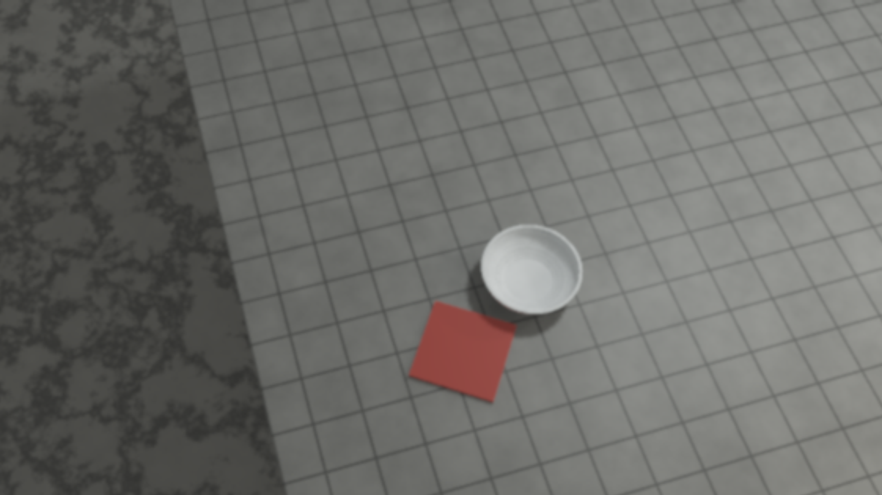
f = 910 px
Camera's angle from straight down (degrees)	30 degrees
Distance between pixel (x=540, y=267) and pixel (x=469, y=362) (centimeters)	15.0cm
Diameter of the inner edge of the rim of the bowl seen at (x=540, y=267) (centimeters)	11.0cm
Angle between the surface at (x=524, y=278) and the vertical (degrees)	90 degrees
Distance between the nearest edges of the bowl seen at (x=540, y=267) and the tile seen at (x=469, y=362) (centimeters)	1.7cm
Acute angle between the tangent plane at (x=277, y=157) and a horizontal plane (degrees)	0 degrees
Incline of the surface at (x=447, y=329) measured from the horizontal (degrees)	0 degrees
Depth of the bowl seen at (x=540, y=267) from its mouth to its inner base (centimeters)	2.9cm
